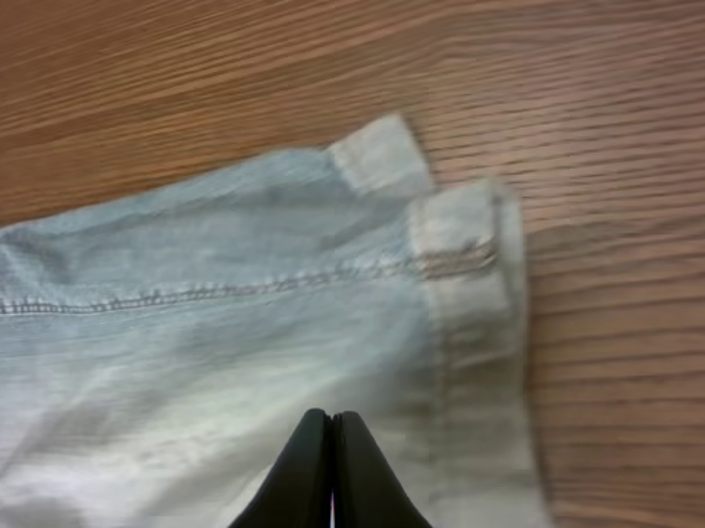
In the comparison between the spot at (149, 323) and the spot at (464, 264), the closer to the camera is the spot at (464, 264).
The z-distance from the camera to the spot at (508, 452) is 0.218 m.
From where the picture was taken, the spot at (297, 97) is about 0.245 m away.
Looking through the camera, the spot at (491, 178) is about 0.219 m away.
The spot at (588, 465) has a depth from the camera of 0.209 m.
